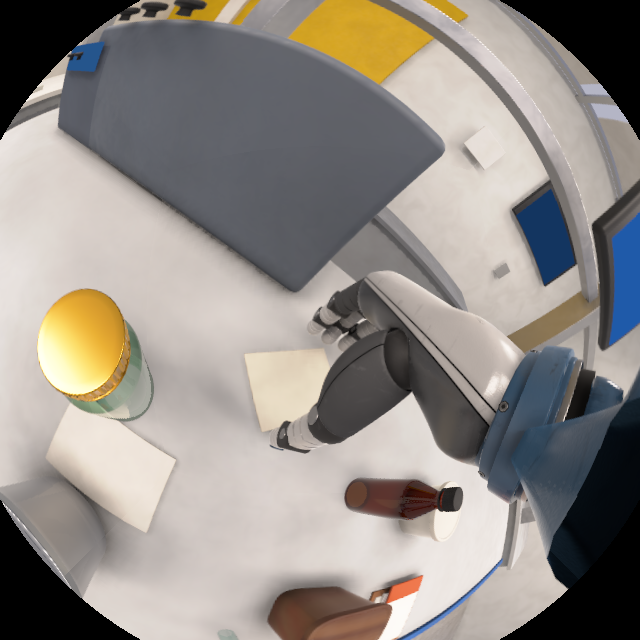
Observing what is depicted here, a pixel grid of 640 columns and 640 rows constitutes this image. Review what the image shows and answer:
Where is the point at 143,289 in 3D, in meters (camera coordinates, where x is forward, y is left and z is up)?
(0.206, 0.213, 0.037)

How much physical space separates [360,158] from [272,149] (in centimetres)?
9.7

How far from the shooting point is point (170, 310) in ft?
0.722

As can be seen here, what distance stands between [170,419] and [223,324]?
0.131 m

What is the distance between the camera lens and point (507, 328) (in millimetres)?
3069

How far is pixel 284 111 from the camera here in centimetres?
15.4

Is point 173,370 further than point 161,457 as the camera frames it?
Yes

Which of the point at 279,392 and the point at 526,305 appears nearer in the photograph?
the point at 279,392

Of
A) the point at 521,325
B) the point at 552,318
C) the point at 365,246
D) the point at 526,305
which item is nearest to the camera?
the point at 552,318

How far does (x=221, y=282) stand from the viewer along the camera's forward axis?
0.920ft

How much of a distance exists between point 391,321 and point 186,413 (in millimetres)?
211

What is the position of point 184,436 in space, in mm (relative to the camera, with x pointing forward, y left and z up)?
(171, 136, -117)

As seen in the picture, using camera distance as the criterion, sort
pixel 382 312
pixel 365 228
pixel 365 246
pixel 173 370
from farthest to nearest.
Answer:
pixel 365 246
pixel 365 228
pixel 173 370
pixel 382 312

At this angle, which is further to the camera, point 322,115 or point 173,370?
point 173,370

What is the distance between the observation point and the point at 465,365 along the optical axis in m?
0.068

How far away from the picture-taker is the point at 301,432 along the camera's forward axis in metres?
0.138

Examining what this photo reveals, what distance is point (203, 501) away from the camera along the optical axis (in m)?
0.145

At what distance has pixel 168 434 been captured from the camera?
0.162 m

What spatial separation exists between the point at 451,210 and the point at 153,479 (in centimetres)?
313.9

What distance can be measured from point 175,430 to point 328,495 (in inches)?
7.89

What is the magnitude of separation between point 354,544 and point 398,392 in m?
0.298

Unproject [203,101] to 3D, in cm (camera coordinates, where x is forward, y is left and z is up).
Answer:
(14.5, 14.1, 26.4)

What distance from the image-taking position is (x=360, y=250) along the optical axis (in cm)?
185.0
